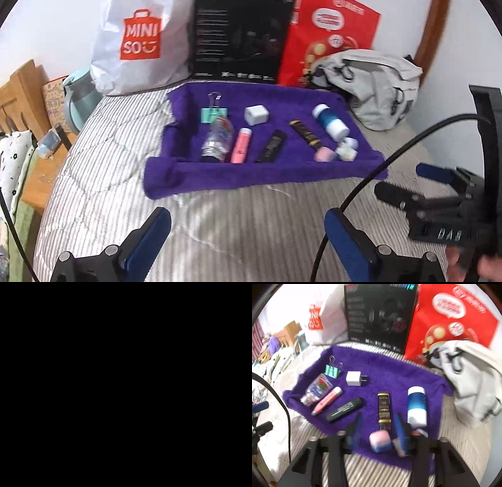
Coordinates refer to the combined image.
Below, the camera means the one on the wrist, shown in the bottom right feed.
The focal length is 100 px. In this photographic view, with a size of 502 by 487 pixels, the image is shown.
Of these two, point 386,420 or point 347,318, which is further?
point 347,318

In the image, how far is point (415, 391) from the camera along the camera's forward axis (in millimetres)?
175

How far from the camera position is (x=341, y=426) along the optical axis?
0.17 meters

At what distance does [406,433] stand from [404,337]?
25.2 centimetres

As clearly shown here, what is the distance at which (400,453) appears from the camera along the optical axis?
0.13 m

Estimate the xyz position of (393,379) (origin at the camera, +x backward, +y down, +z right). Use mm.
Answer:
(-229, -27, 35)

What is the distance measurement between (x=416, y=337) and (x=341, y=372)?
0.22 metres

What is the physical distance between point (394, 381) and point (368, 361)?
84 mm

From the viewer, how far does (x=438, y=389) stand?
0.19 m

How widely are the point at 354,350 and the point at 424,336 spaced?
0.19m

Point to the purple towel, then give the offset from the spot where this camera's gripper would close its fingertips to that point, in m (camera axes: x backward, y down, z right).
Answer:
(392, 371), offset (-0.104, -0.082, 0.033)

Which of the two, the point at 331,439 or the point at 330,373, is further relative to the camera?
the point at 330,373

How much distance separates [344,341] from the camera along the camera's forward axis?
1.074 ft

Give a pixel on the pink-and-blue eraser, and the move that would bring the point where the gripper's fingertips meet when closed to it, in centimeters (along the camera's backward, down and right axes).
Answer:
(380,442), offset (-1.0, 4.7, 0.1)

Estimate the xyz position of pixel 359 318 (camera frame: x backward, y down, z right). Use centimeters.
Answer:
(-23.4, -22.2, -6.0)

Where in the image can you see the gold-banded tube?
(384, 409)

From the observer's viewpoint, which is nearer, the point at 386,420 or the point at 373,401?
the point at 386,420

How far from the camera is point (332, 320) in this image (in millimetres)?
226

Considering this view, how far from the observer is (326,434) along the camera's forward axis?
12.8 centimetres

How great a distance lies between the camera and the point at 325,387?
19.1 cm
